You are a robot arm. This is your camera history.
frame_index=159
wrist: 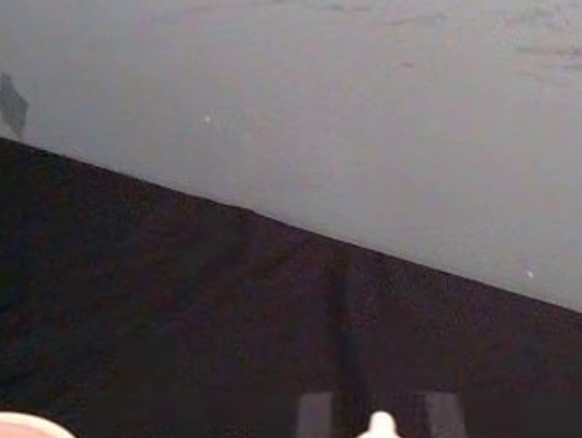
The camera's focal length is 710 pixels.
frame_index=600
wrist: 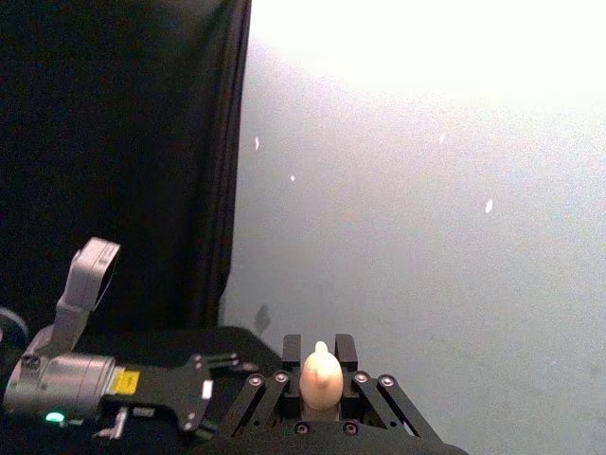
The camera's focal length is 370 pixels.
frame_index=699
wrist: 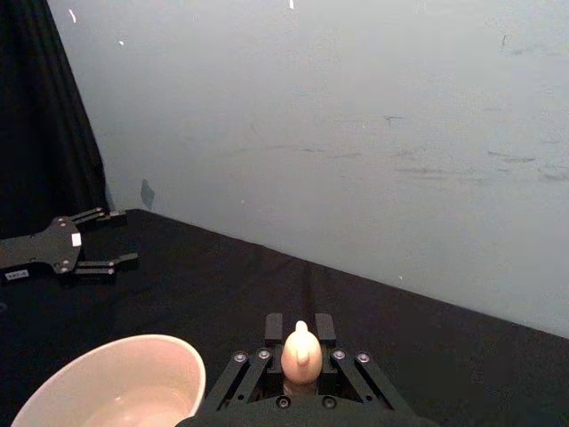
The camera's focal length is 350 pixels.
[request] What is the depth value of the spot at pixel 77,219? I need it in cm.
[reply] 40.2 cm
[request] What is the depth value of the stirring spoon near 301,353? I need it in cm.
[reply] 12.7 cm
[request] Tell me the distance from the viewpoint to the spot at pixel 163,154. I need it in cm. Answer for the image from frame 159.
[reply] 66.6 cm
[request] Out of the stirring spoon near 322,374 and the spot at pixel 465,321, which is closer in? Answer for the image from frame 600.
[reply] the stirring spoon near 322,374
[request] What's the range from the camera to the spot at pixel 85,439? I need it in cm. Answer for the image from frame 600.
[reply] 45.8 cm
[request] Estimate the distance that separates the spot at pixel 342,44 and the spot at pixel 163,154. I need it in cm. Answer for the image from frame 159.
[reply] 25.4 cm
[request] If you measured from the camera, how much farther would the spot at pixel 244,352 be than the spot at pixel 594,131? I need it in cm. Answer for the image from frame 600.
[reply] 42.1 cm
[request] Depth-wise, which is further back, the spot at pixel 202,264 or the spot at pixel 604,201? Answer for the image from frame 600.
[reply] the spot at pixel 202,264
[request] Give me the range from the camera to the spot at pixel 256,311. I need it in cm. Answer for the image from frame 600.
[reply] 88.1 cm
